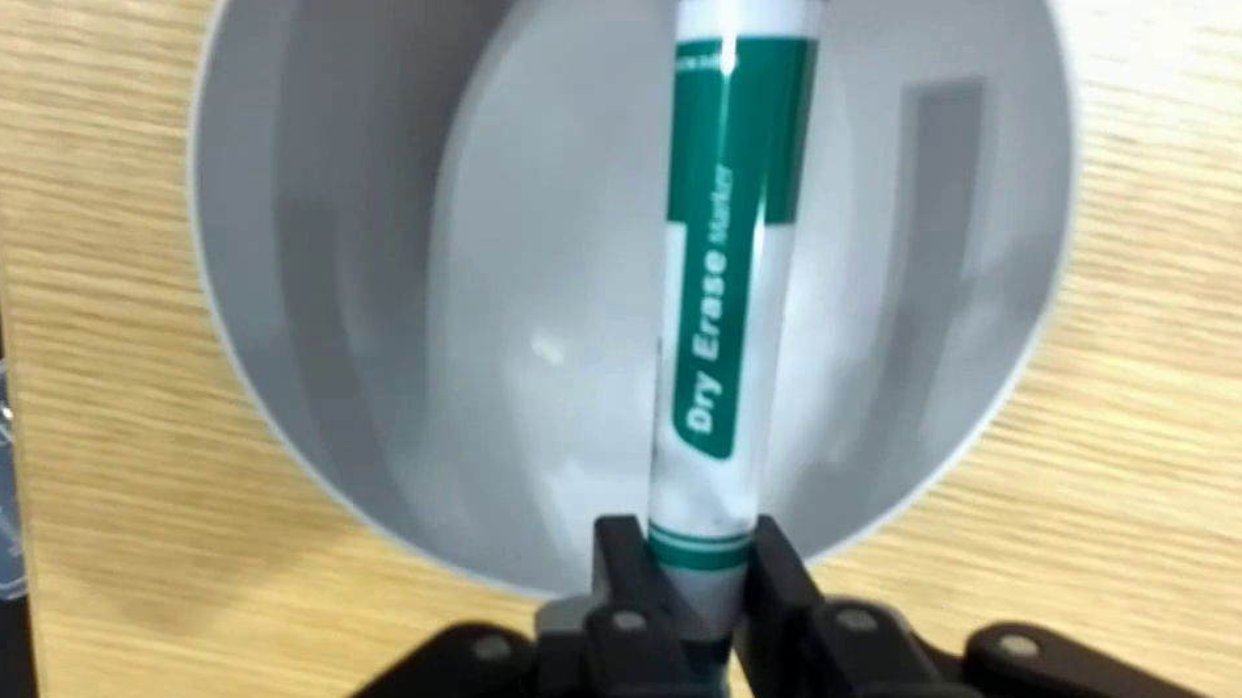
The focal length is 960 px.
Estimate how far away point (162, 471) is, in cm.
29.9
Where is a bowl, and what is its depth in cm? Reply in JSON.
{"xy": [427, 159], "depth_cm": 24.6}
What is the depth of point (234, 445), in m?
0.29
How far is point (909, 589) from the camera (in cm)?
29.1
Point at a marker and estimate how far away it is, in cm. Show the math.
Pixel: (725, 205)
Edges: (662, 325), (778, 340)
Size in the image = √((778 − 662)² + (340 − 325)²) = 117 px
True size ≈ 1.6 cm
Depth = focal length × true size ÷ size in the image = 960 × 1.6 ÷ 117 = 13.1 cm
